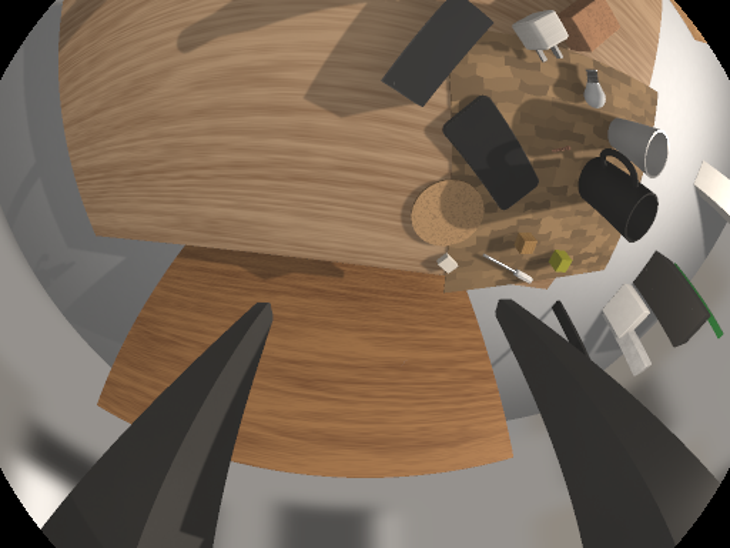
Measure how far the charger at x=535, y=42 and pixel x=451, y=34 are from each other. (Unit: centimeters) about 9.3 cm
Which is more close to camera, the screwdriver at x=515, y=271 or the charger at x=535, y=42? the charger
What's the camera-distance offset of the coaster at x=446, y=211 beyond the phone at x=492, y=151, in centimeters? about 6.2 cm
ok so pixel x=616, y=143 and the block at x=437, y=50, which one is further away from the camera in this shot pixel x=616, y=143
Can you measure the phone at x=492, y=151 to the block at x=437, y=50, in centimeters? about 13.3 cm
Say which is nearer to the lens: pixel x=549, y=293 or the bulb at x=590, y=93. the bulb at x=590, y=93
